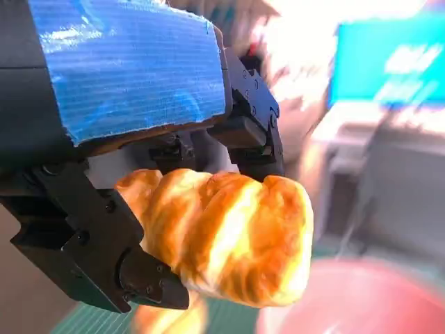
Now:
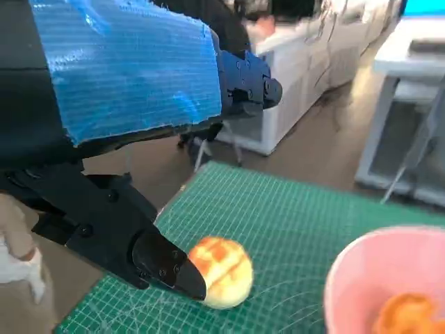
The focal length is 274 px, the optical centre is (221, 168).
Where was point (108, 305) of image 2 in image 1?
out of view
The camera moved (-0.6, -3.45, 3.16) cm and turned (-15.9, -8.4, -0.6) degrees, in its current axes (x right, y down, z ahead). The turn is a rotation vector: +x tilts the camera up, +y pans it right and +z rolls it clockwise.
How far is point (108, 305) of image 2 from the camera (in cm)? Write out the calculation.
In image 1: out of view, so can't triangulate
Estimated depth ≈ 29.9 cm
